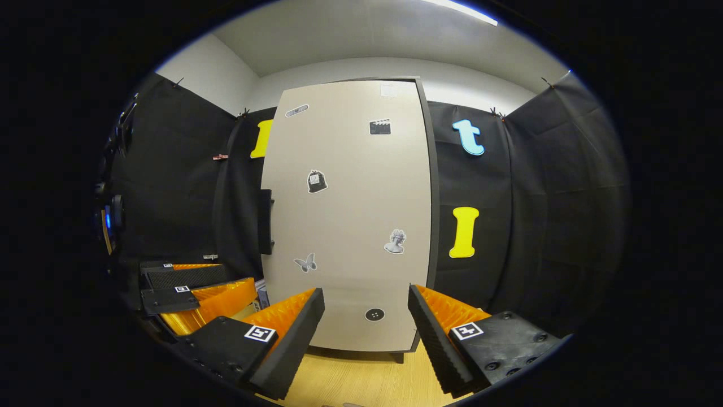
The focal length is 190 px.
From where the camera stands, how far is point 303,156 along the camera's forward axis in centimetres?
38.2

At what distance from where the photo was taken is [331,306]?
36.0 cm

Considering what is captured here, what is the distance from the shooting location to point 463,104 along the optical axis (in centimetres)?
93.9

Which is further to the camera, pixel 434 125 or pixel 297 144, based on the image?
pixel 434 125

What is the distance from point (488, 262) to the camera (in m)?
0.846

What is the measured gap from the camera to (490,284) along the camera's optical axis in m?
0.835

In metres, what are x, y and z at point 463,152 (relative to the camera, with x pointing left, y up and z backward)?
(-0.568, 0.358, -0.880)

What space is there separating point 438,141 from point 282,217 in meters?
0.907

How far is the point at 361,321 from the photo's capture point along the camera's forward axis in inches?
13.82

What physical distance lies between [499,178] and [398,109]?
0.887m

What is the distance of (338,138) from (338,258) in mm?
292

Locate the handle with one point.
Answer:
(265, 222)

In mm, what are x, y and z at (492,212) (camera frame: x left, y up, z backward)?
(-735, -32, -854)

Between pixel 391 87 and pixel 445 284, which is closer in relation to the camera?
pixel 391 87

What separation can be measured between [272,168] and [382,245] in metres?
0.322

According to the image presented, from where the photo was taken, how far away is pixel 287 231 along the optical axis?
377mm

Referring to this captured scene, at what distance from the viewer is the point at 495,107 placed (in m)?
0.910
